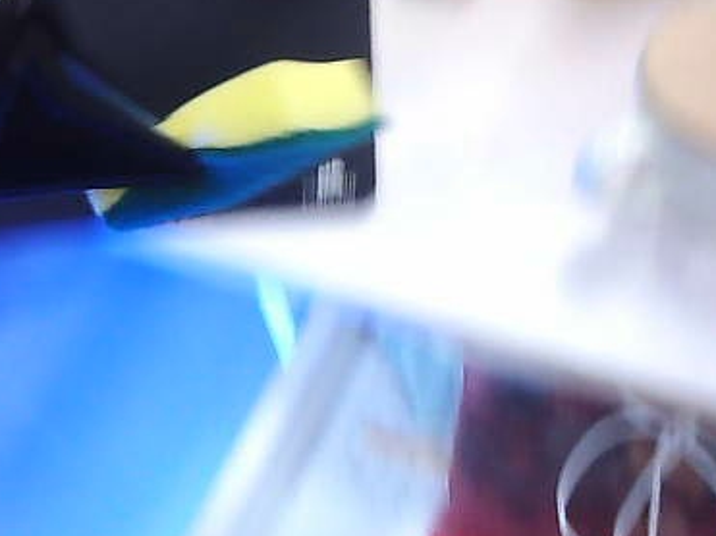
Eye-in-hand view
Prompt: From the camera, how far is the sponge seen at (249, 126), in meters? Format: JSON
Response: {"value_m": 0.292}

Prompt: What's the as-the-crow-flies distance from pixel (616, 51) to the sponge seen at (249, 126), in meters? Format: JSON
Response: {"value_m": 0.290}

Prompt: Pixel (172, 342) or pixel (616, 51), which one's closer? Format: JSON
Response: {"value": "pixel (616, 51)"}

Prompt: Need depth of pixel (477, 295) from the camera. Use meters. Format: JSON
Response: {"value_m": 0.426}

